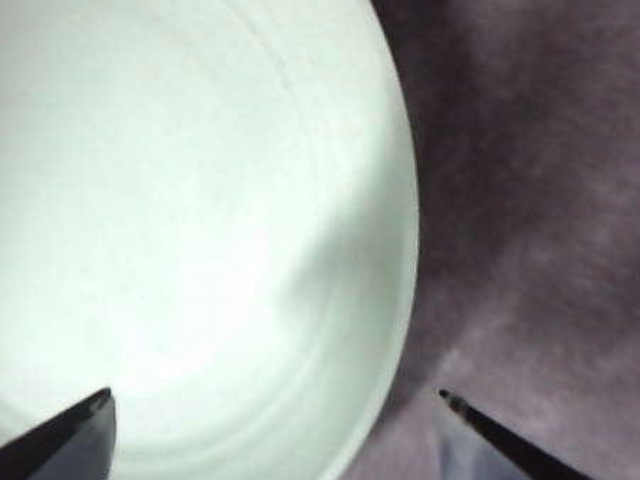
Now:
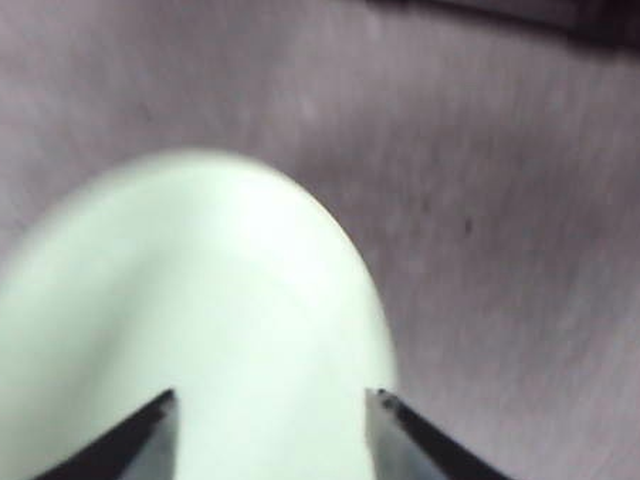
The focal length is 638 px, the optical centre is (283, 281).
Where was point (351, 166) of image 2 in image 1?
[547, 186]
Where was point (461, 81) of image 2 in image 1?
out of view
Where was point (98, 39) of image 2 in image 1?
out of view
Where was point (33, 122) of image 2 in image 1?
out of view
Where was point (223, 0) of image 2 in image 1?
out of view
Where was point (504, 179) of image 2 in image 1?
out of view
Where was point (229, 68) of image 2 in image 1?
out of view
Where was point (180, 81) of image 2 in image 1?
out of view
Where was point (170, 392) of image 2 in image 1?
on the gripper
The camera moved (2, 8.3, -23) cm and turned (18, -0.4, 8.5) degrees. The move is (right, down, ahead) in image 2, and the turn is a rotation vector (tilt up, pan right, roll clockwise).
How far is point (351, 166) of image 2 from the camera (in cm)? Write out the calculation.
Match in image 1: (547, 186)
Lens distortion: small
Without the rotation = (547, 186) rotated by (-18, 0.4, -8.5) degrees = (548, 349)
Shift in x = 548 - 351 = 197 px
Pixels from centre = 548 - 283 = 265 px
Depth = (focal length * move right - pixels from centre * move ahead) / shift = (638 * 2 - 265 * (-23)) / 197 = (1276 - (-6095)) / 197 = 7371 / 197 = 37.4 cm
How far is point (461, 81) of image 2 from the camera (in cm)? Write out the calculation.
Match in image 1: out of view, so can't triangulate
Estimated depth: about 35.2 cm
